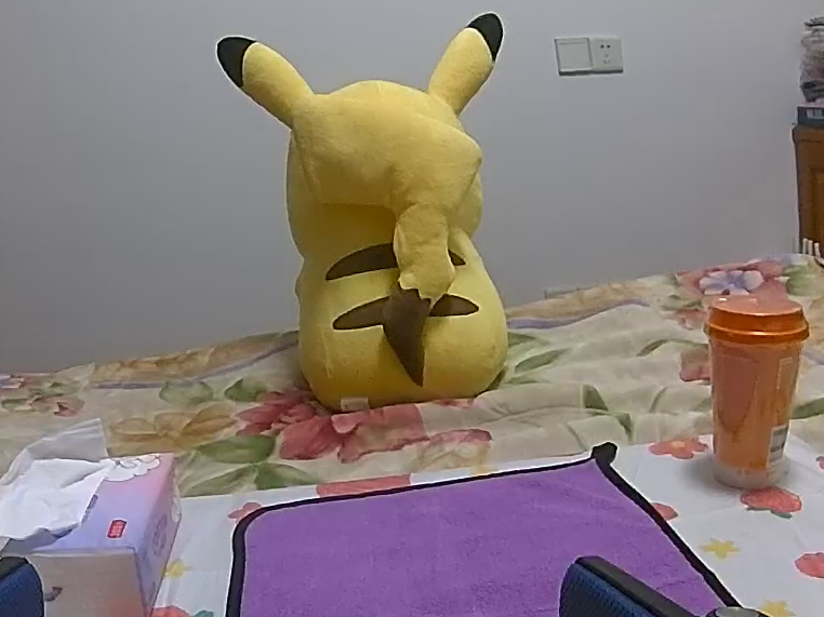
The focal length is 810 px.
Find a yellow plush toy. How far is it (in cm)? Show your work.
Pixel: (398, 300)
Edge pixels: (363, 81), (393, 403)
Span in pixels = √((393 - 363)² + (403 - 81)²) = 323 px
True span ≈ 35.4 cm
Depth = focal length · true span / span in pixels = 810 · 35.4 / 323 = 88.8 cm
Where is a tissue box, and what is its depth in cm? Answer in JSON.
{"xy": [104, 568], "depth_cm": 47.6}
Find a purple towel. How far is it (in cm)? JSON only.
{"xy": [398, 603], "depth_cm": 47.0}
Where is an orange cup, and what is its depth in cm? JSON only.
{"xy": [759, 335], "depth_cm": 50.6}
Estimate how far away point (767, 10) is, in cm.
170.2
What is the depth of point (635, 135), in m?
1.810
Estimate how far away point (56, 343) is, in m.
1.900
